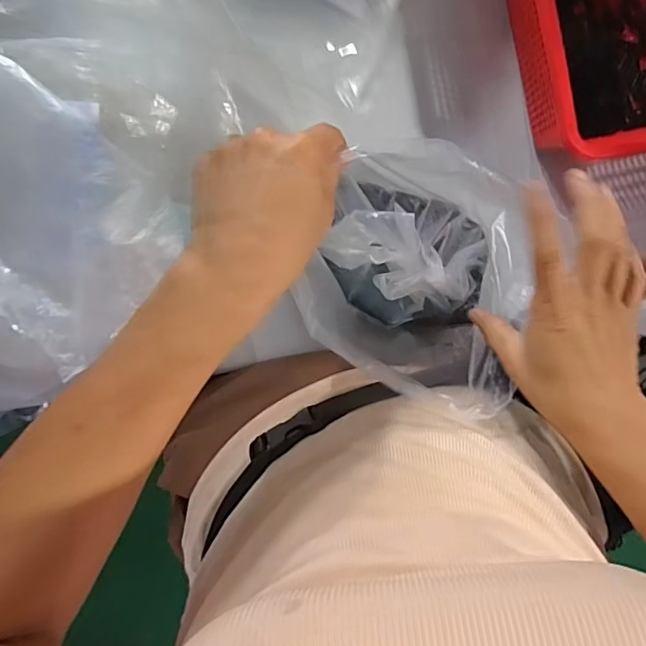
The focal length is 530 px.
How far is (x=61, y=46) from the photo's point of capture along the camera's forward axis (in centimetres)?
44.4

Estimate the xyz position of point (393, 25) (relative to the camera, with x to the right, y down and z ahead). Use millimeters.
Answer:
(74, -312, 514)

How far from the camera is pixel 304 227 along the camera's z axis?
10.55 inches

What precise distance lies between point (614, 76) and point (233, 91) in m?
0.41

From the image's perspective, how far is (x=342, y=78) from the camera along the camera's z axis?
1.706 ft

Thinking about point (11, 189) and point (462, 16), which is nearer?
point (11, 189)

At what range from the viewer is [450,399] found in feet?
1.17

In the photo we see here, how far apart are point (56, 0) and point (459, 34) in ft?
1.25

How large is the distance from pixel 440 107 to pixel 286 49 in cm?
17.0

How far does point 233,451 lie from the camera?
0.40 meters

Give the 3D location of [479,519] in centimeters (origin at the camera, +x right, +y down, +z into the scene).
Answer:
(8.1, 9.8, 27.7)

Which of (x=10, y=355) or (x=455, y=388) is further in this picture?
(x=10, y=355)

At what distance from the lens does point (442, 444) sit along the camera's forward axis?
0.33 meters

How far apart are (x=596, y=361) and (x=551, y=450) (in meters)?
0.10

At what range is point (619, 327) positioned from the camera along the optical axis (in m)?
0.31

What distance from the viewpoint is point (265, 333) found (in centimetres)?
54.0

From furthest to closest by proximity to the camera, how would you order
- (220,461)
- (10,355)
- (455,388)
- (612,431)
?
(10,355) → (220,461) → (455,388) → (612,431)

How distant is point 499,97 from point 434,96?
0.230 feet

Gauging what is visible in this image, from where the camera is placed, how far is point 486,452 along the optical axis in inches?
12.85

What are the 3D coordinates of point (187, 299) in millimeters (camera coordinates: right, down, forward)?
(-63, -13, 255)

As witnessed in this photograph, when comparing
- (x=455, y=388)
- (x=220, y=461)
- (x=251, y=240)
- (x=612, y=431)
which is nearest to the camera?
(x=251, y=240)

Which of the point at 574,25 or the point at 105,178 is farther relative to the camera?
the point at 574,25

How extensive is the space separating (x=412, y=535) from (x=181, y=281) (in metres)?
0.17
